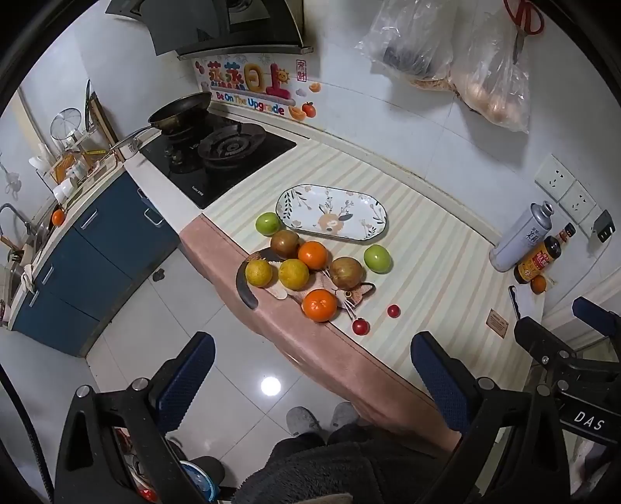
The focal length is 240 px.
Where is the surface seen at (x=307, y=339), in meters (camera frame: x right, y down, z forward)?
(-0.010, 0.153, 0.460)

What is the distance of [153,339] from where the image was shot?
1.196m

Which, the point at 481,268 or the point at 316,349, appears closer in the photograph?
the point at 316,349

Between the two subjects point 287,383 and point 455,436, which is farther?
point 287,383

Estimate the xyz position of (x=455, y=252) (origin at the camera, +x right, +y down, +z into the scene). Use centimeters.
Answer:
(38.4, -2.9, 55.8)

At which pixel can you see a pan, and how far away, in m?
(181, 113), 0.713 m

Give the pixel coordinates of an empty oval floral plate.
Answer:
[303, 194]

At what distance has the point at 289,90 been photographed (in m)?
0.682

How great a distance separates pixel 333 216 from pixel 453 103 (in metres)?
0.434

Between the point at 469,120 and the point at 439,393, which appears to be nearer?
the point at 439,393

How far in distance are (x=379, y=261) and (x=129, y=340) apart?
1.599 m

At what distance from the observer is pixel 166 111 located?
32.56 inches

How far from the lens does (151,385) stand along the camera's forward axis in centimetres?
6.7

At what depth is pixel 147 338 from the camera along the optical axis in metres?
1.194

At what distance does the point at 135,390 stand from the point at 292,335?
1.363ft

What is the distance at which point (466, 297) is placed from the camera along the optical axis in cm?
49.6

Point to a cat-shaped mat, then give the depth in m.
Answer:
[359, 290], 0.512 m

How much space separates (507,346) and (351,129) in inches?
30.75

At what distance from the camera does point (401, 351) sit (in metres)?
0.442

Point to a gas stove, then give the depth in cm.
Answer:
[217, 155], 73.3 cm

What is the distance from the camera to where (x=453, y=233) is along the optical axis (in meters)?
0.588
